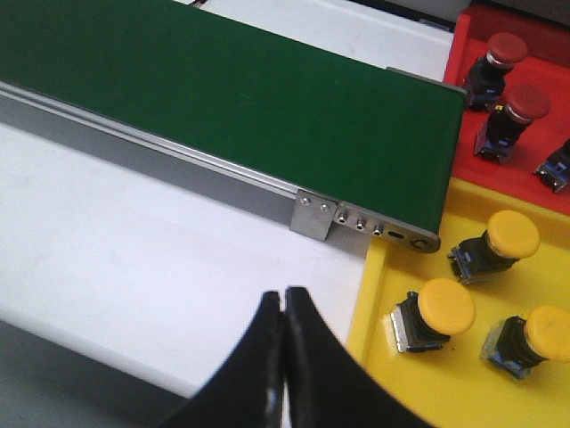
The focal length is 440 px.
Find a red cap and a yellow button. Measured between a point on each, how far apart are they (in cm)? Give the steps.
Red cap: pixel (508, 48), depth ≈ 41.9 cm
Yellow button: pixel (446, 303), depth ≈ 29.3 cm
Difference in the image plane ≈ 23.7 cm
Depth difference = 41.9 - 29.3 = 12.6 cm
Straight-line distance = √(difference in the image plane² + depth difference²) = √(23.7² + 12.6²) = 26.8 cm
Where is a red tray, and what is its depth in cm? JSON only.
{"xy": [545, 69], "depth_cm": 52.0}
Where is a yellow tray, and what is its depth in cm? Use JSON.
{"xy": [456, 390], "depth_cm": 33.8}
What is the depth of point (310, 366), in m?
0.079
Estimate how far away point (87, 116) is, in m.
0.356
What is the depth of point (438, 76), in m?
0.506
